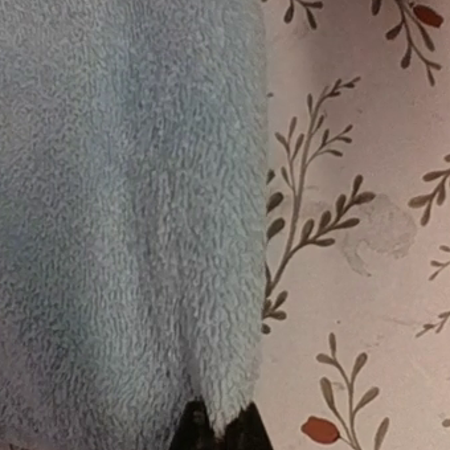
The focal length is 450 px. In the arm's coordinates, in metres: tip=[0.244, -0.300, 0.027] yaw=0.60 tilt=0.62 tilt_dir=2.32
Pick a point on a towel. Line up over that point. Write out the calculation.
Towel: pixel (33, 167)
Spot straight below the gripper: (230, 390)
Error right in the picture ≈ -0.053 m
Error up in the picture ≈ 0.061 m
Picture right, in the arm's axes = (cos(yaw), sin(yaw)) = (cos(0.60), sin(0.60)) = (0.825, 0.565)
Picture up, in the arm's axes = (-sin(yaw), cos(yaw)) = (-0.565, 0.825)
Move = error right * picture right + error up * picture up = -0.053 * (0.825, 0.565) + 0.061 * (-0.565, 0.825) = (-0.078, 0.020) m
New position = tip + move = (0.244, -0.300) + (-0.078, 0.020) = (0.166, -0.280) m
Length of the move = sqrt((-0.078)^2 + 0.020^2) = 0.081 m
Lined up already (within 0.02 m)? 0.081 >= 0.02, so no
